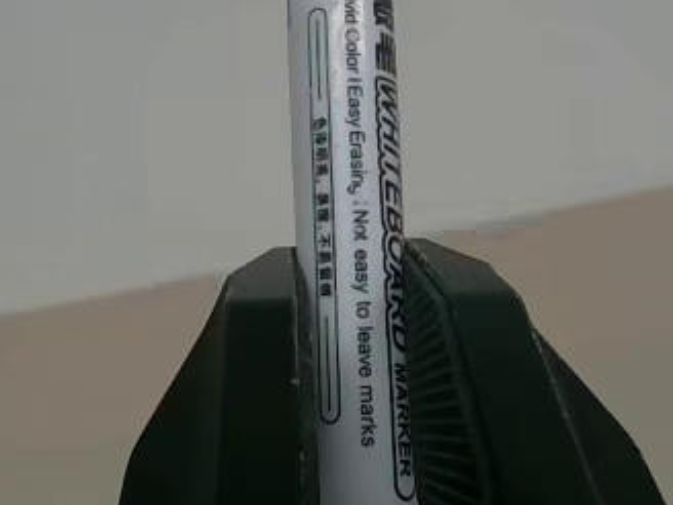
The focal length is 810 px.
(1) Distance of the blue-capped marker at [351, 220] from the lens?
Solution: 9.1 centimetres
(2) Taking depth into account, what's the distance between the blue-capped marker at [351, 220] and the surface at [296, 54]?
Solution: 2.2 centimetres
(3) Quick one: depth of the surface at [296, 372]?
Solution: 6.9 centimetres
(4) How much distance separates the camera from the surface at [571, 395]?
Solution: 6.9 centimetres
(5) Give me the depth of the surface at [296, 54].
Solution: 9.7 centimetres
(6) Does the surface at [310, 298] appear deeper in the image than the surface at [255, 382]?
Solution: yes
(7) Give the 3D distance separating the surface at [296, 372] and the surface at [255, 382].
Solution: 0.4 centimetres
